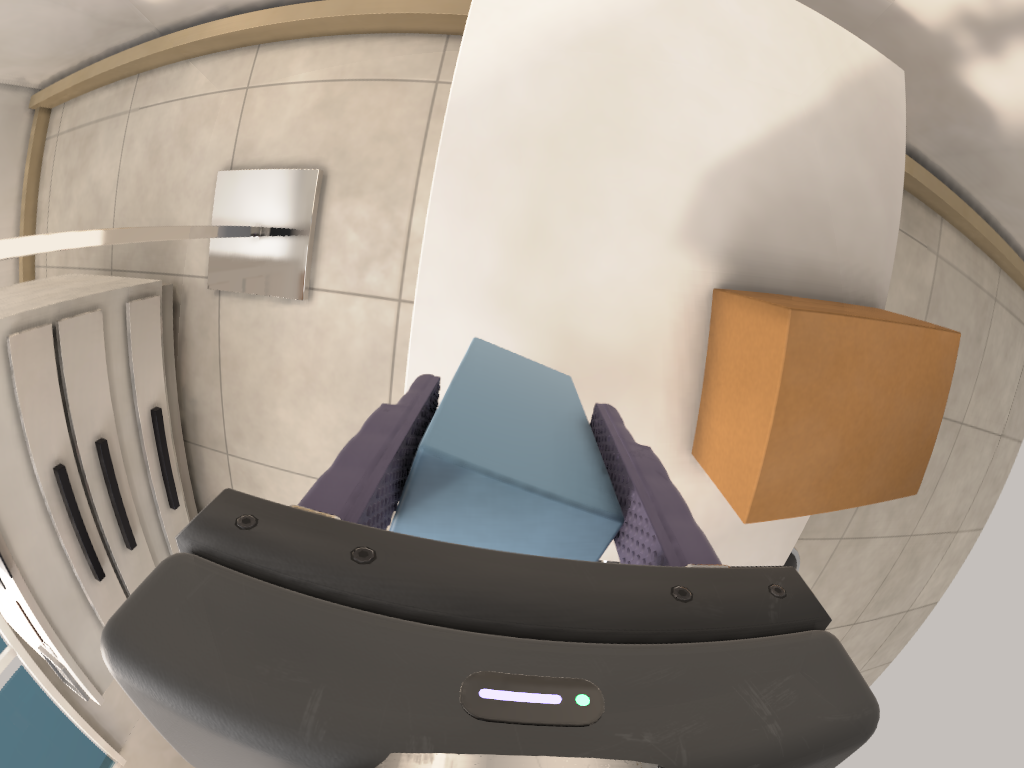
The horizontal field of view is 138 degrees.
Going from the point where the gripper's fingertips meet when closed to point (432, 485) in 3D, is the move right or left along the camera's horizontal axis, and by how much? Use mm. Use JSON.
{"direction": "left", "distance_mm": 26}

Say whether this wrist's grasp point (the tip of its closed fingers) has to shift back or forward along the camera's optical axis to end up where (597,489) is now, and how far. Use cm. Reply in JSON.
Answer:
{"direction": "back", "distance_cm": 6.6}

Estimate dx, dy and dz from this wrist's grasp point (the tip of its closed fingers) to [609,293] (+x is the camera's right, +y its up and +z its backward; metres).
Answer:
(0.080, 0.089, -0.135)

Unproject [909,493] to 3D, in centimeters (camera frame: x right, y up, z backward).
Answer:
(37.5, -10.3, -26.8)

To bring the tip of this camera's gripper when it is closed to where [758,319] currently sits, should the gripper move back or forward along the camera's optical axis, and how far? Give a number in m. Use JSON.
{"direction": "forward", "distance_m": 0.055}

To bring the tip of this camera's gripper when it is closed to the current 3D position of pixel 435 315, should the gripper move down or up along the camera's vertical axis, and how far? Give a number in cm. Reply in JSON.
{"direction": "up", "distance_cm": 7.1}

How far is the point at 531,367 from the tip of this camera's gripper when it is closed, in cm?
5.6

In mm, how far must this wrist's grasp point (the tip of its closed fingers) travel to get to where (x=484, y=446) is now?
71

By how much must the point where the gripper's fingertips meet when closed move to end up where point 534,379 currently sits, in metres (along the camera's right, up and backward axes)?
(0.011, 0.016, -0.028)

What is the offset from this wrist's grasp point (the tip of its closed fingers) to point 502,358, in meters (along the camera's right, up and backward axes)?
(-0.007, 0.029, -0.042)

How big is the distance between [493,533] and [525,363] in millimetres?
144

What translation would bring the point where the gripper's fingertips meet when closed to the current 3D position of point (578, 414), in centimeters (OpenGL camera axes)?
(3.2, -0.1, -0.3)

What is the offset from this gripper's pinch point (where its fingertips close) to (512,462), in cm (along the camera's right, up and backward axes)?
(-0.1, -1.1, 7.2)

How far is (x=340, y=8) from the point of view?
2.370 feet

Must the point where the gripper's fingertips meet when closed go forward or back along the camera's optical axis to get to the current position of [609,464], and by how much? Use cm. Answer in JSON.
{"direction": "back", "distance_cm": 4.7}

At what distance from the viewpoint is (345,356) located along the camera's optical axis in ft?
3.706

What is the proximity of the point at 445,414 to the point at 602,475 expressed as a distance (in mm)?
62

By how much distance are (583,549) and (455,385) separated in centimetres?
8.5

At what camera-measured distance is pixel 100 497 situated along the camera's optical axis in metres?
0.738

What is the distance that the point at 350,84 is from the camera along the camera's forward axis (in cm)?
89.5
